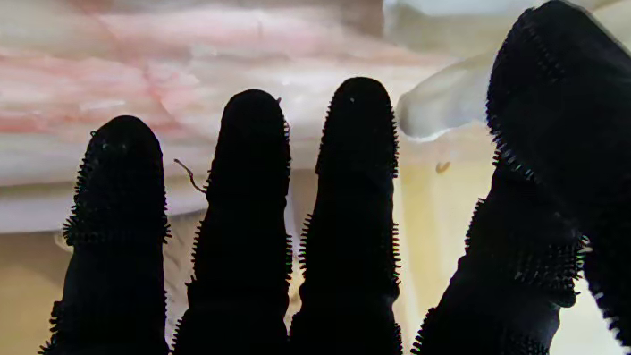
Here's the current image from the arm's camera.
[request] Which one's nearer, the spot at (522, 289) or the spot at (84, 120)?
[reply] the spot at (522, 289)
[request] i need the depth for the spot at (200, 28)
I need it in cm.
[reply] 14.0 centimeters
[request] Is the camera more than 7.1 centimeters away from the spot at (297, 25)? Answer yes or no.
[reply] yes
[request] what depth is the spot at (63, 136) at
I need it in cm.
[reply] 27.4 centimeters
